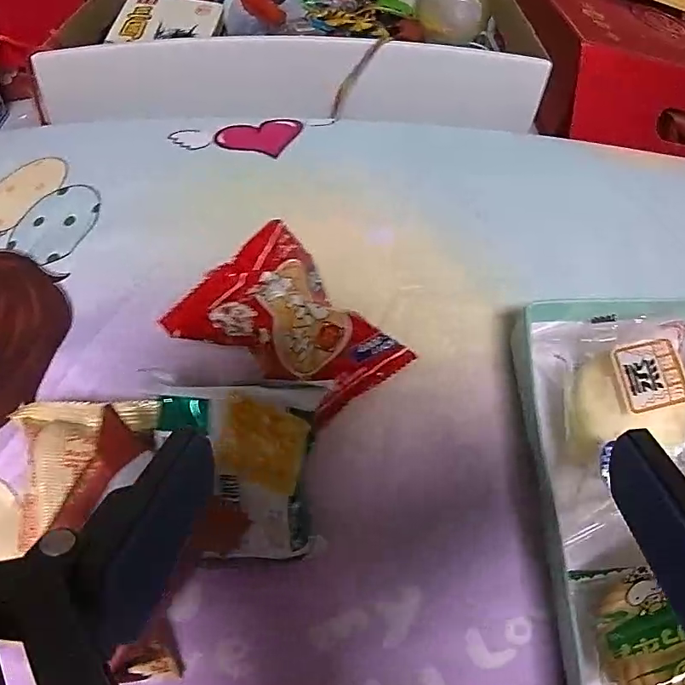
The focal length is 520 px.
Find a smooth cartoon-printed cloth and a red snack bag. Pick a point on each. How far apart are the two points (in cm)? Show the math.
Smooth cartoon-printed cloth: pixel (389, 671), depth ~ 14.8 cm
Red snack bag: pixel (265, 302), depth ~ 18.3 cm
Offset in the image plane ~ 13.6 cm
Depth offset = 18.3 - 14.8 = 3.5 cm
Total distance = sqrt(offset in the image plane**2 + depth offset**2) = sqrt(13.6**2 + 3.5**2) = 14.0 cm
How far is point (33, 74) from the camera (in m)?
0.310
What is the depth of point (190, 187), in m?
0.276
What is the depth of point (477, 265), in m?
0.271
